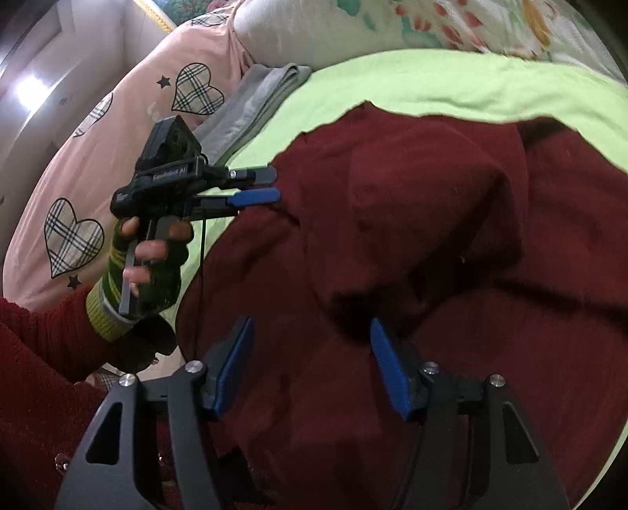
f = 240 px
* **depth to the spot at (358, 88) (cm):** 39
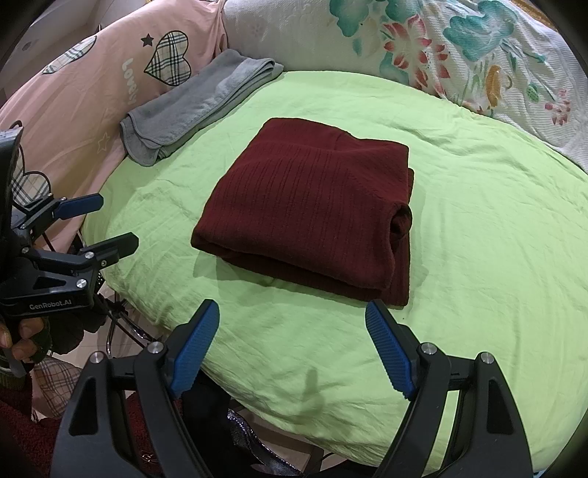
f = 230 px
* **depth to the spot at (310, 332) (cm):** 21
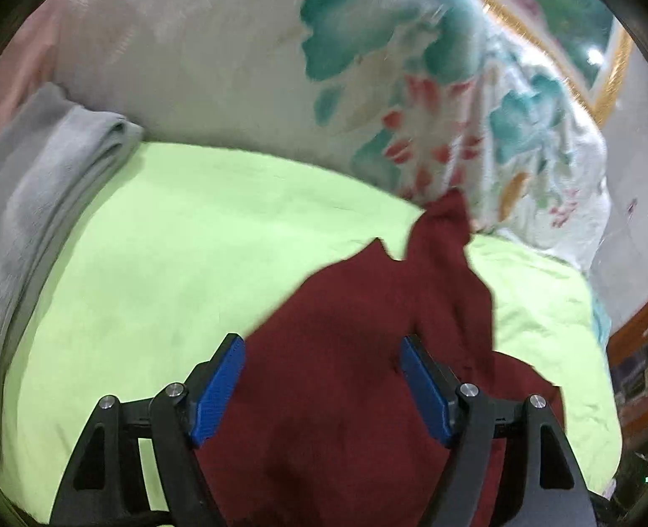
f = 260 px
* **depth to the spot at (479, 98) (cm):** 25
